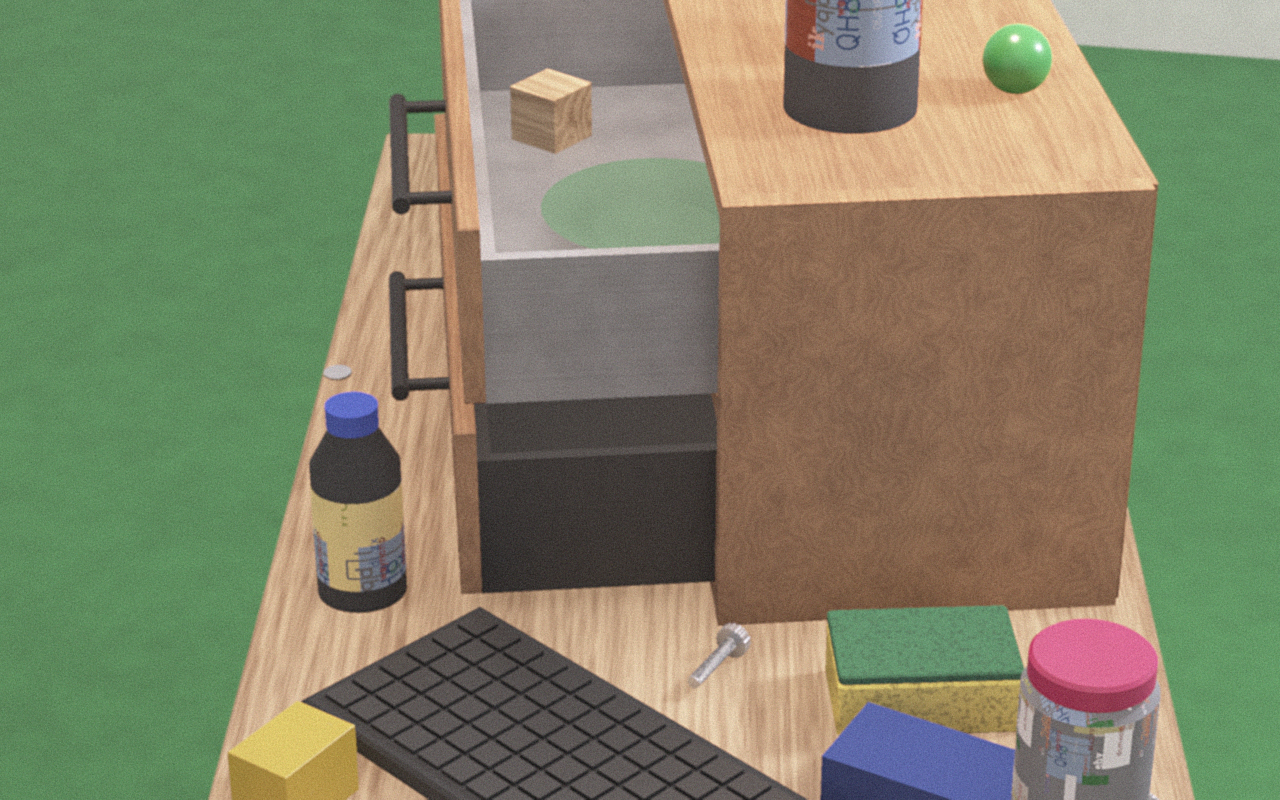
1. Let me know whether the ball near (x=1017, y=59) exceeds 0.02 m in width.
yes
2. Let me know whether the bottle near (x=357, y=509) exceeds 0.025 m in width.
yes
3. What distance is the sponge near (x=926, y=665) from the camera at?
1.49 m
4. How long do you think the bottle near (x=357, y=509) is?
0.13 m
5. Along the viewing direction, how far away is the coin near (x=337, y=372)?
1.86 m
